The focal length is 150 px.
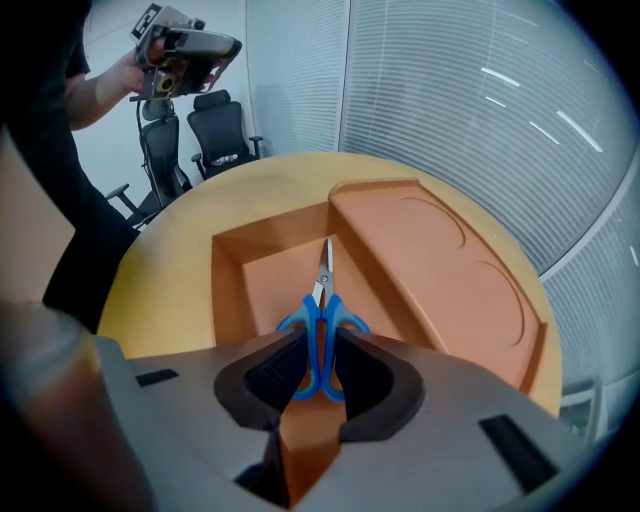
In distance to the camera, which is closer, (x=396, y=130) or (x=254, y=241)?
(x=254, y=241)

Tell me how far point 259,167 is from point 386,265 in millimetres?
429

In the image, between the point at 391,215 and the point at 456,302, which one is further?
the point at 391,215

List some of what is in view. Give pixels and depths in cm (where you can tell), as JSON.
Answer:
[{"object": "scissors", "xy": [322, 300]}, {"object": "compartment floor", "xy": [265, 286], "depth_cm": 16.0}]

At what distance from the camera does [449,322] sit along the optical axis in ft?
0.268

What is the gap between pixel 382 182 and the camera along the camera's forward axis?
16.6cm

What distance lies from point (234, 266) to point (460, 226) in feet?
0.907

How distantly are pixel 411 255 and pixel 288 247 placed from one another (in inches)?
5.41

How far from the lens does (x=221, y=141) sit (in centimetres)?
108.5

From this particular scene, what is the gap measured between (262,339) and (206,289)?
12.7 centimetres

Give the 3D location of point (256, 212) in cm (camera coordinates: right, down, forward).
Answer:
(-11.3, -7.5, 24.6)

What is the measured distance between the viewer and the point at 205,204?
0.261 metres

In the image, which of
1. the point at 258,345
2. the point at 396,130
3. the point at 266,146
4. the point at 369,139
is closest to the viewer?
the point at 258,345

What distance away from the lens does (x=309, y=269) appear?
0.172 m

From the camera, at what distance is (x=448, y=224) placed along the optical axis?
0.469ft

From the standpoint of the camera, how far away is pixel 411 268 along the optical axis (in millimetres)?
109

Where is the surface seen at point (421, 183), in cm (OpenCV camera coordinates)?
(29.7, -21.3, 37.5)

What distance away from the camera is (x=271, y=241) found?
16.9 cm
